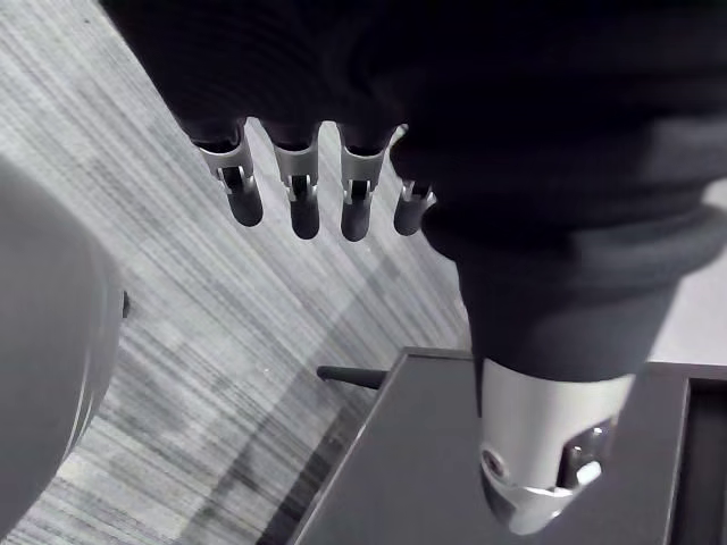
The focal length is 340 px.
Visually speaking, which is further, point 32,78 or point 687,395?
point 32,78

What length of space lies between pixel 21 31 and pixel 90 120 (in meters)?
0.141

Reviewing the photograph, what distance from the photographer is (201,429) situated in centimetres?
60.6

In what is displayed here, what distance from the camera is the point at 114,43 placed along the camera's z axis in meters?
0.540

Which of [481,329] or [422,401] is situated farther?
[422,401]

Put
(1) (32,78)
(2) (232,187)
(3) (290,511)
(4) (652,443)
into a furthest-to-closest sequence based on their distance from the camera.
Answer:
1. (3) (290,511)
2. (1) (32,78)
3. (4) (652,443)
4. (2) (232,187)

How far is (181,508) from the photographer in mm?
580

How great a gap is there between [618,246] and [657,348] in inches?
38.41

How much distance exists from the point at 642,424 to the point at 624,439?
21 mm

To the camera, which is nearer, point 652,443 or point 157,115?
point 652,443

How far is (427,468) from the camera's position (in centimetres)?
40.9

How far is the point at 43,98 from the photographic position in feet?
1.594

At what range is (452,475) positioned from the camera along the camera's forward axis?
1.254ft

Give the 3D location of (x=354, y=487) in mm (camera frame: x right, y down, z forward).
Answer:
(-22, 275, 460)

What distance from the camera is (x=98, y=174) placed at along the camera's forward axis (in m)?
0.526

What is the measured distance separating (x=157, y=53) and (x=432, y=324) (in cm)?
97.5

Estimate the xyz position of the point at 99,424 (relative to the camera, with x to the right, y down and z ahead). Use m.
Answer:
(-0.411, 0.213, 0.516)

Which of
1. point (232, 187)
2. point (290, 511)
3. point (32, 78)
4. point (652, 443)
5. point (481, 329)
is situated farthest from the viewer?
point (290, 511)

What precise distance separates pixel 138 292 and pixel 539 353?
0.638 meters

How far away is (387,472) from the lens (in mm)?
442

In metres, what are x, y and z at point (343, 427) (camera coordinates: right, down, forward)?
(-0.065, 0.336, 0.797)

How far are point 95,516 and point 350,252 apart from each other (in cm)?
64.0

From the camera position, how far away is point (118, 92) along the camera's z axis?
21.36 inches
